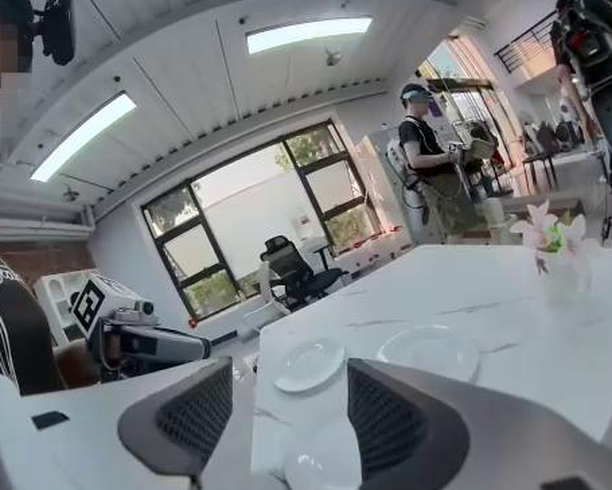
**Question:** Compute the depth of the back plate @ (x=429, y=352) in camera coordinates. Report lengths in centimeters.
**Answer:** 26.7

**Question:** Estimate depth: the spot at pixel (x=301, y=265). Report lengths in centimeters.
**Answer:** 264.0

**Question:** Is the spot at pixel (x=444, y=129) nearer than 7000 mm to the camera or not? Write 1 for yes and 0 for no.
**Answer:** 1

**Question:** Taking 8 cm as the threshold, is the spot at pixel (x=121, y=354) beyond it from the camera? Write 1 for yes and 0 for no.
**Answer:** 1

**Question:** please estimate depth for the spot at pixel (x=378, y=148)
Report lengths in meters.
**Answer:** 2.810

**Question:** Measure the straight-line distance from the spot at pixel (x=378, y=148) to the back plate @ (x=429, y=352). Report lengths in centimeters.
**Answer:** 311.7

